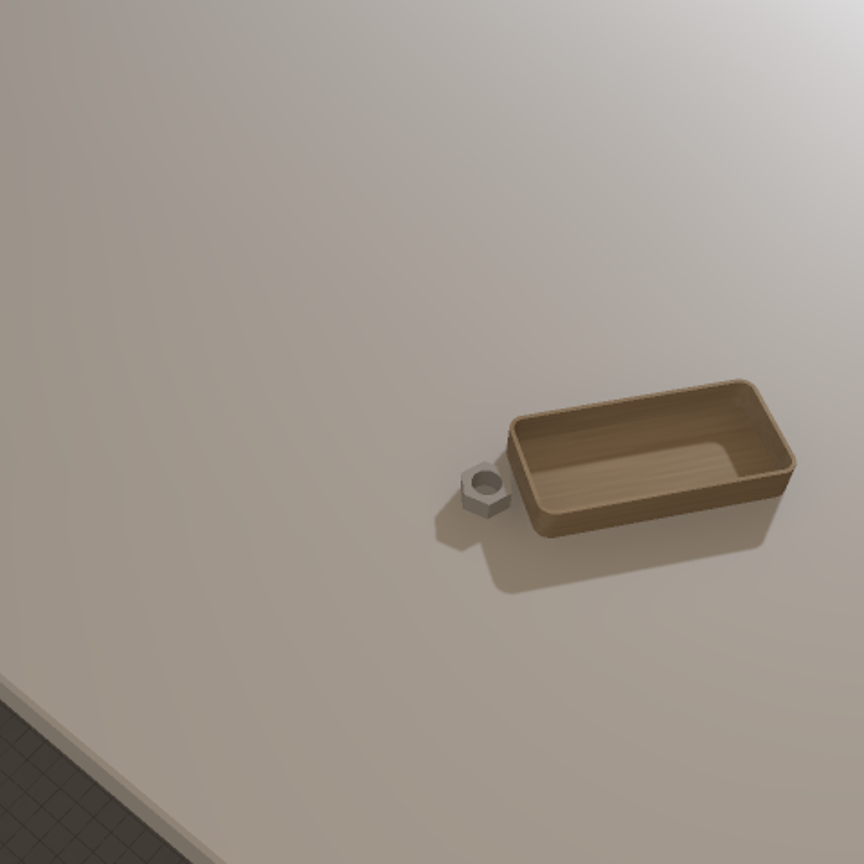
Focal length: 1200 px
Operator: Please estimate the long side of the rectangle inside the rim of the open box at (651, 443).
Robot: 10.5 cm
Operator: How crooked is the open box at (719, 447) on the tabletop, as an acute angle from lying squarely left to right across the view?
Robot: 14°
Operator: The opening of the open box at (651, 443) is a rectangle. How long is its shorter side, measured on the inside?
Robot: 4.7 cm
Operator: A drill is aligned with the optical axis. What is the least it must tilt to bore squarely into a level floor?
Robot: 39°
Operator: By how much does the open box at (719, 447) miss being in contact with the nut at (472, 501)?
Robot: 0.4 cm
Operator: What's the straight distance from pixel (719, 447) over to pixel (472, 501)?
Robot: 11.1 cm
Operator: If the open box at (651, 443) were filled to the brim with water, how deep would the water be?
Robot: 1.5 cm
